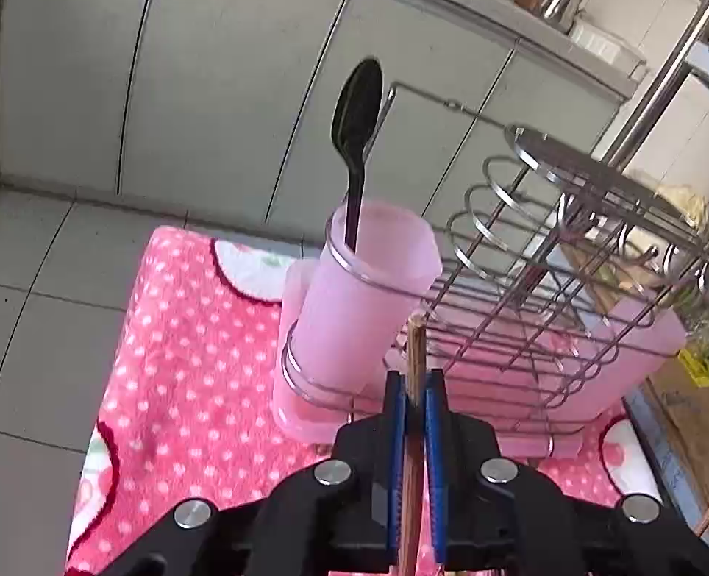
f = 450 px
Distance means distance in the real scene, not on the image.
direct distance the spot at pixel (x=499, y=102)–the spot at pixel (x=499, y=87) - 39 millimeters.
direct distance the spot at pixel (x=449, y=20)–the spot at pixel (x=51, y=344) - 1058 millimeters.
direct distance the spot at pixel (x=529, y=549)–the spot at pixel (x=675, y=112) - 1175 millimeters.
depth excess of the spot at pixel (x=499, y=87) over the spot at pixel (x=529, y=549) - 897 millimeters.
